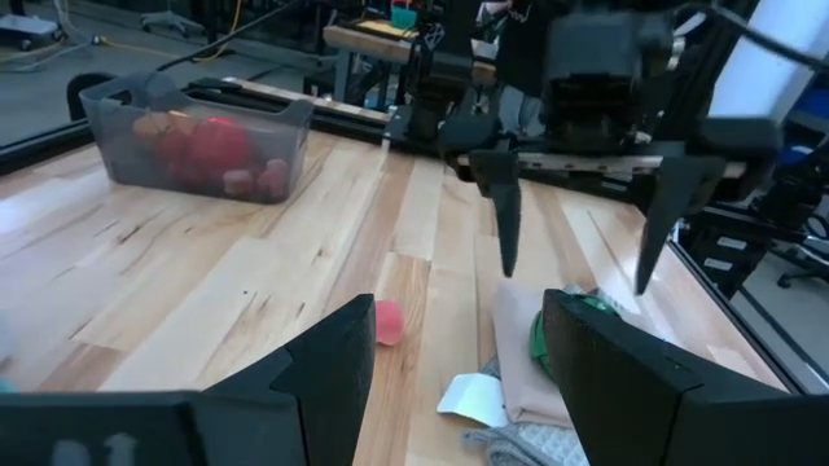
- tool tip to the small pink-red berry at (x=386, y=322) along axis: 0.161 m.
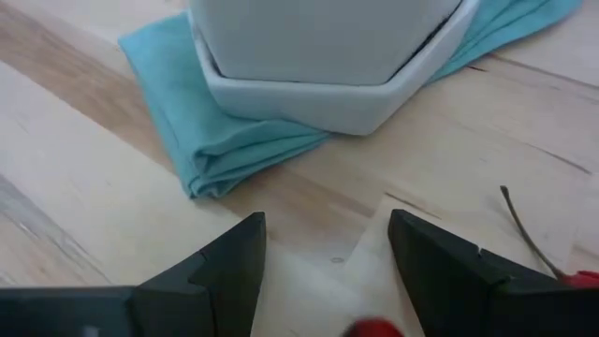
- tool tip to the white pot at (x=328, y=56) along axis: 0.008 m.
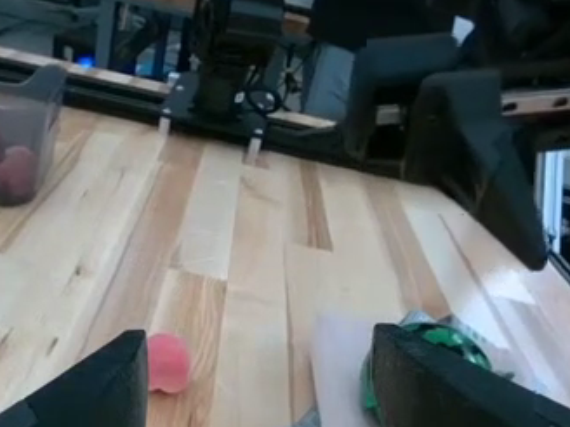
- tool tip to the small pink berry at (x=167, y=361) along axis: 0.163 m.
